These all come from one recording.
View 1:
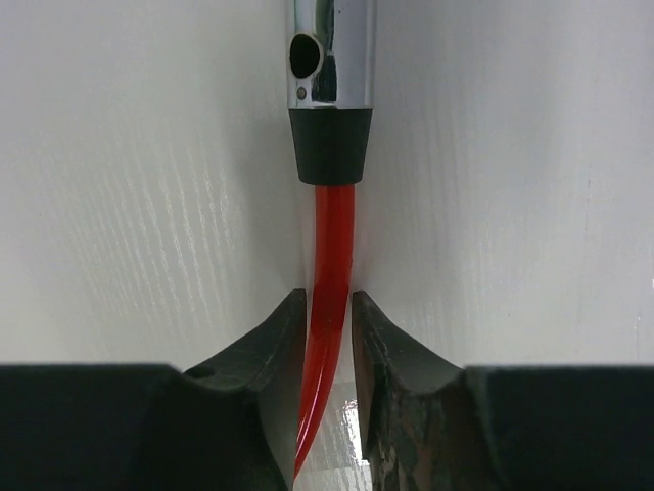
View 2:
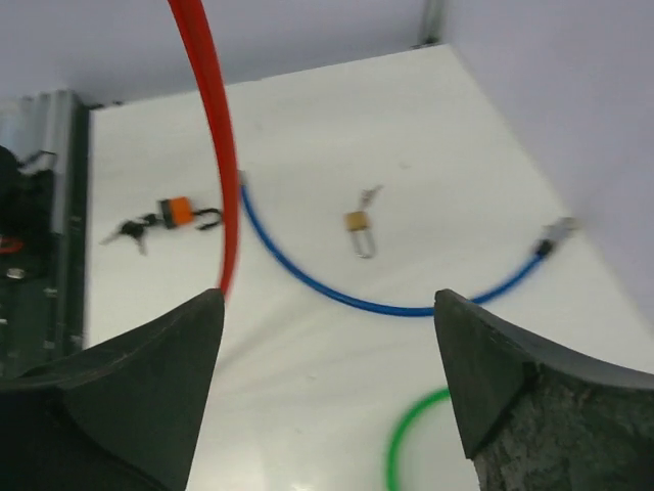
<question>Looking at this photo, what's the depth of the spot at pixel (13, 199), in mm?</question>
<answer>537 millimetres</answer>
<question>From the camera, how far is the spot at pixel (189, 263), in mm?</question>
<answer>560 millimetres</answer>
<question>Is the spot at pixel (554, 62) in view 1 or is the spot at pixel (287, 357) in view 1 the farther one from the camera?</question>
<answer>The spot at pixel (554, 62) in view 1</answer>
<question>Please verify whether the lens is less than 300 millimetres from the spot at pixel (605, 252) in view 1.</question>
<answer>Yes</answer>
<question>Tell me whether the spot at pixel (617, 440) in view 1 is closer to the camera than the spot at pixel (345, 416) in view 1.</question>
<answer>Yes</answer>
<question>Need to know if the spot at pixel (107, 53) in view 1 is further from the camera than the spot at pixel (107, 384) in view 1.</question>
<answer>Yes</answer>
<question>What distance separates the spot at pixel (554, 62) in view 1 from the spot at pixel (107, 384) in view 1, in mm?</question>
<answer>144 millimetres</answer>
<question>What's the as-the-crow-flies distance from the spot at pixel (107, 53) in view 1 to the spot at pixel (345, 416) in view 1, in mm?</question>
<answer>162 millimetres</answer>
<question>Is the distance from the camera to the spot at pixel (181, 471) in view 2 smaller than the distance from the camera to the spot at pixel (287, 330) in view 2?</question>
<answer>Yes</answer>
